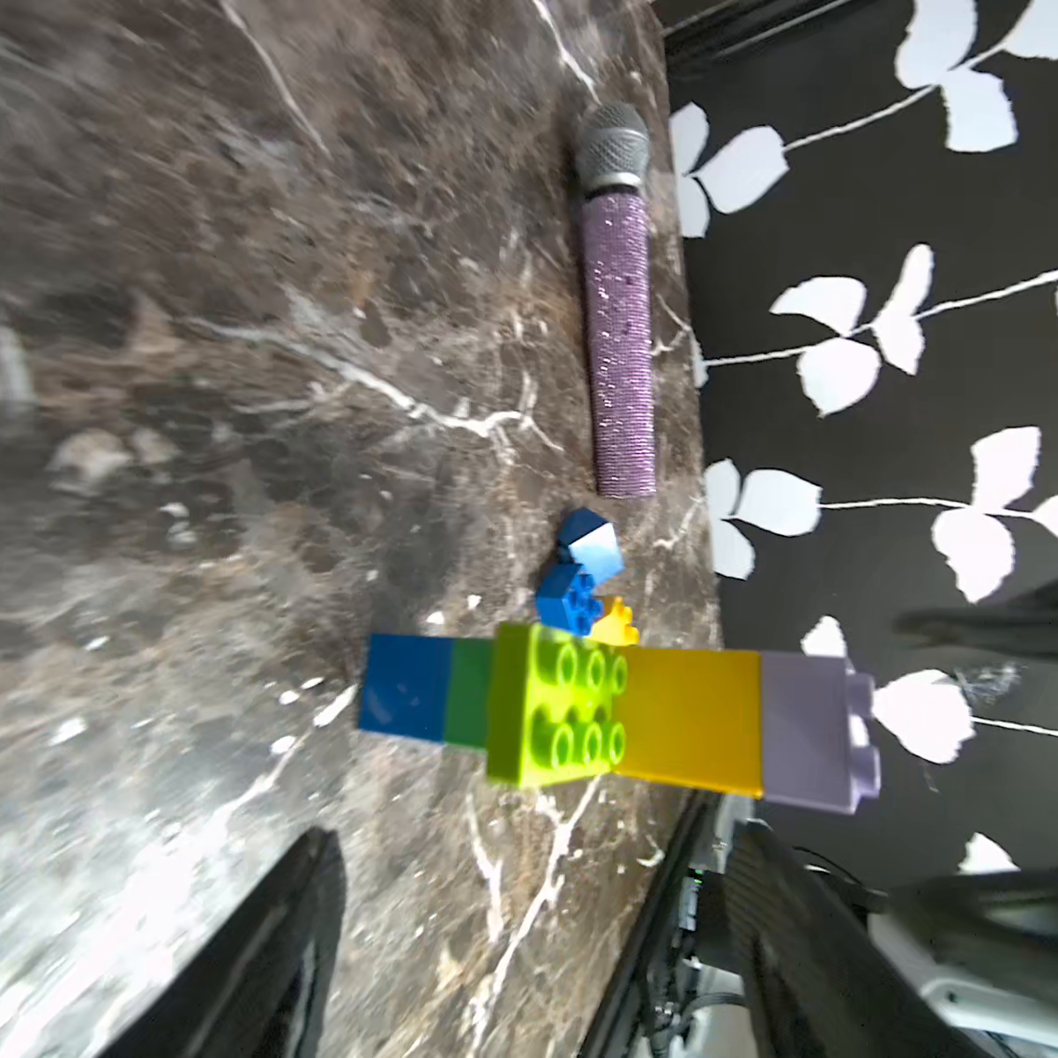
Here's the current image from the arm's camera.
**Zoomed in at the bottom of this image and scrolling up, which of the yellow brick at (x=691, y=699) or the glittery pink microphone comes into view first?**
The yellow brick.

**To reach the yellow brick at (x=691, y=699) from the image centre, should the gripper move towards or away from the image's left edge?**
Away from.

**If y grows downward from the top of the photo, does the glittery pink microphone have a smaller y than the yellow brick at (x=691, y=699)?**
Yes.

